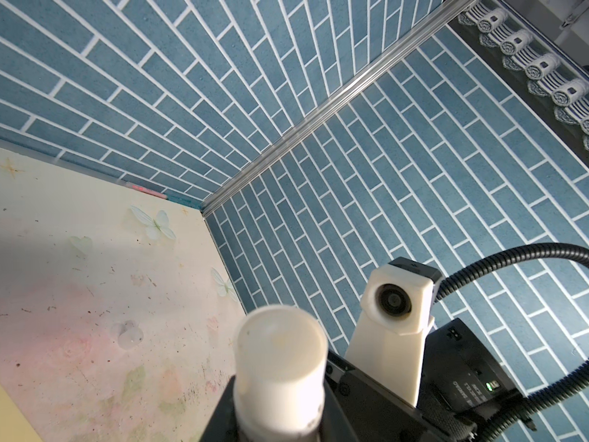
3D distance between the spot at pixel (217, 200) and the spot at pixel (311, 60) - 46.2 centimetres
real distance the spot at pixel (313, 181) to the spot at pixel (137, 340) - 56.8 centimetres
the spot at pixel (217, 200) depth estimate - 81.6 centimetres
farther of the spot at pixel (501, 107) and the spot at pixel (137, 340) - the spot at pixel (501, 107)
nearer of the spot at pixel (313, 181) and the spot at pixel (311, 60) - the spot at pixel (311, 60)
